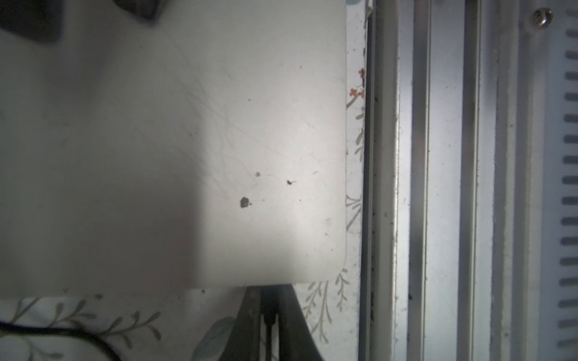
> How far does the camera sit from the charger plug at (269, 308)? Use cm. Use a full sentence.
From where the picture was taken, the charger plug at (269, 308) is about 8.7 cm away.
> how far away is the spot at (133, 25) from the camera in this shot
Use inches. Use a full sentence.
Seen from the camera, the spot at (133, 25) lies at a depth of 3.0 in.
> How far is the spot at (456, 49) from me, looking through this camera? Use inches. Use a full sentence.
The estimated depth of the spot at (456, 49) from the camera is 4.1 in.
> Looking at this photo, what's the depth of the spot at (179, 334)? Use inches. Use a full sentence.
The depth of the spot at (179, 334) is 3.6 in.
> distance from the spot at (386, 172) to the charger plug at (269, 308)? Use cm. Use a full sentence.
Going straight from the spot at (386, 172) to the charger plug at (269, 308) covers 8.4 cm.
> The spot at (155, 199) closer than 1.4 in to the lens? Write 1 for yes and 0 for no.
0
